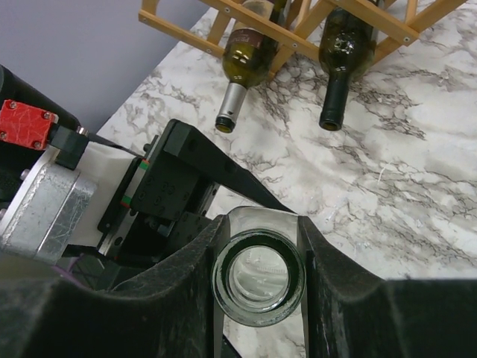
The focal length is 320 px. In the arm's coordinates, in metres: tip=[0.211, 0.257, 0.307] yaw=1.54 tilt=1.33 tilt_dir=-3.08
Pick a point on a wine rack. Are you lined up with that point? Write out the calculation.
Wine rack: at (403, 30)
Spot straight below the gripper: (356, 292)
Error right in the picture ≈ 0.104 m
Error up in the picture ≈ 0.288 m
Picture right, in the arm's axes = (cos(yaw), sin(yaw)) = (cos(1.54), sin(1.54)) = (0.031, 1.000)
Picture up, in the arm's axes = (-sin(yaw), cos(yaw)) = (-1.000, 0.031)
Move = error right × picture right + error up × picture up = 0.104 × (0.031, 1.000) + 0.288 × (-1.000, 0.031) = (-0.285, 0.113) m
New position = tip + move = (0.211, 0.257) + (-0.285, 0.113) = (-0.074, 0.370) m
Distance to move = √((-0.285)² + 0.113²) = 0.307 m
Lined up (within 0.02 m)? 0.307 ≥ 0.02, so no
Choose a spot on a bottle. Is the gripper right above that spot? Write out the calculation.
Bottle: at (252, 48)
Spot straight below the gripper: (356, 292)
Error right in the picture ≈ -0.096 m
Error up in the picture ≈ 0.325 m
Picture right, in the arm's axes = (cos(yaw), sin(yaw)) = (cos(1.54), sin(1.54)) = (0.031, 1.000)
Picture up, in the arm's axes = (-sin(yaw), cos(yaw)) = (-1.000, 0.031)
Move = error right × picture right + error up × picture up = -0.096 × (0.031, 1.000) + 0.325 × (-1.000, 0.031) = (-0.328, -0.086) m
New position = tip + move = (0.211, 0.257) + (-0.328, -0.086) = (-0.117, 0.171) m
Distance to move = √((-0.328)² + (-0.086)²) = 0.339 m
Lined up (within 0.02 m)? 0.339 ≥ 0.02, so no
